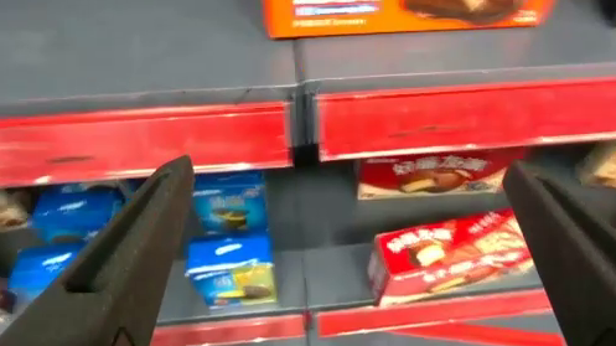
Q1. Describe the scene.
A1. Dark grey store shelves with red front edges hold a few packaged food boxes. Blue boxes sit on the lower left and red boxes on the lower right, with an orange-red box on the shelf above. Two dark gripper fingers reach in from the left and right sides.

Q2. what depth is the spot at (439, 62) at
Answer in cm. No need to be exact.
A2. 25

Q3. Am I right that the spot at (399, 340) is closer to the camera than the spot at (243, 140), or not? Reply YES or NO.
A3. NO.

Q4. Need to know the nearer one: the spot at (348, 242) or the red lip located at (487, 117).
A4. red lip located at (487, 117)

Q5. Could you estimate how far the spot at (475, 287) is from the camera in cm? No need to be exact.
A5. 57

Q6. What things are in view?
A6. Shelves, blue boxes, red boxes, an orange-red box, gripper fingers

